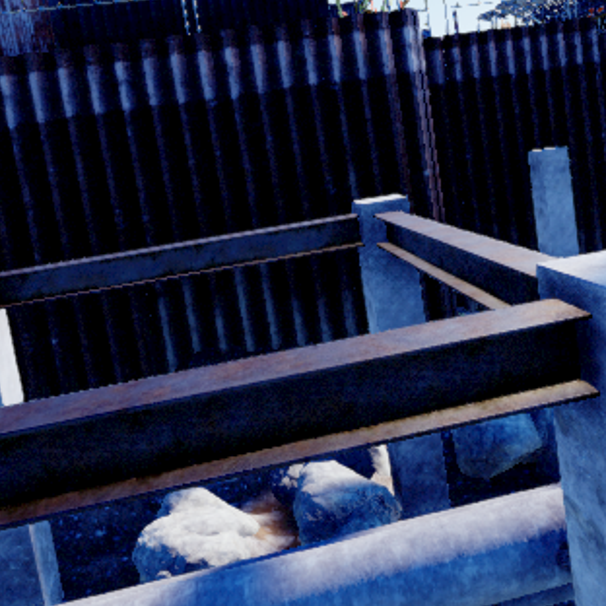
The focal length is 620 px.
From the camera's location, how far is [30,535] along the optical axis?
25.8 feet

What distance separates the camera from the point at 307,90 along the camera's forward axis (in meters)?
11.5

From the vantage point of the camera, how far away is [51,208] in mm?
11535

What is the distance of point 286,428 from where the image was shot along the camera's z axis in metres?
2.84

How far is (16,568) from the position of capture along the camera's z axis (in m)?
7.93

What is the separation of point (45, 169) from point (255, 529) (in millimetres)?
7188

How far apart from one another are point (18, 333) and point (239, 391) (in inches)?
411

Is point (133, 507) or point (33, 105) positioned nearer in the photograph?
point (133, 507)

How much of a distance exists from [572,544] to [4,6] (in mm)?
14297

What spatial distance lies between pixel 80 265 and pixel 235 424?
530 cm

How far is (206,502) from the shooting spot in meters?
8.89

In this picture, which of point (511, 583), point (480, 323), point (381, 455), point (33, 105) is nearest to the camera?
point (480, 323)

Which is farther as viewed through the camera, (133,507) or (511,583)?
(133,507)

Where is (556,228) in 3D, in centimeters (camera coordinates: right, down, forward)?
(547, -167, 1302)

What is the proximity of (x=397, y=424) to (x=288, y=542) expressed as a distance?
660 centimetres

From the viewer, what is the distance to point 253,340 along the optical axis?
41.0ft

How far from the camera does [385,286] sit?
767 centimetres

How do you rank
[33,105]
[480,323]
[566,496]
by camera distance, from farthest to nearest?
[33,105] > [566,496] > [480,323]

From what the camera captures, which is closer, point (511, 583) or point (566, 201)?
point (511, 583)

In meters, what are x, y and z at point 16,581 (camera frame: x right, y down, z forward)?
(-3.28, 3.12, 7.96)

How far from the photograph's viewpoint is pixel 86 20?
13.0 metres

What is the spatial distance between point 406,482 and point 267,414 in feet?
19.5

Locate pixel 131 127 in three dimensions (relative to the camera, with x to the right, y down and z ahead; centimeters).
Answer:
(-315, -331, 1127)
